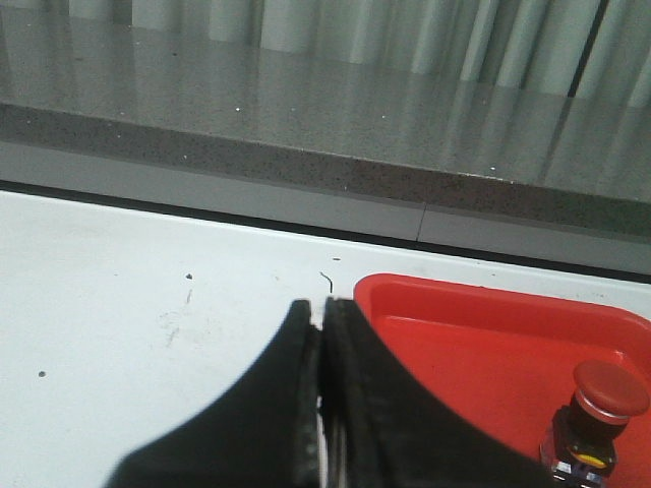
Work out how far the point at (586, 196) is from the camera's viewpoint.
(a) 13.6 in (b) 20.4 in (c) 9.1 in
(b) 20.4 in
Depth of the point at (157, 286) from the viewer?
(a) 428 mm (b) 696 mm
(a) 428 mm
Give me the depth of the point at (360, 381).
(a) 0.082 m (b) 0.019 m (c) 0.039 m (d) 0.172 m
(a) 0.082 m
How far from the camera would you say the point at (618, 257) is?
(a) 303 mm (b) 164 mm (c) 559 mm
(c) 559 mm
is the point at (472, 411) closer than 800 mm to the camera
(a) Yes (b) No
(a) Yes
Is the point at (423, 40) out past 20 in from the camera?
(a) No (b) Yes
(b) Yes
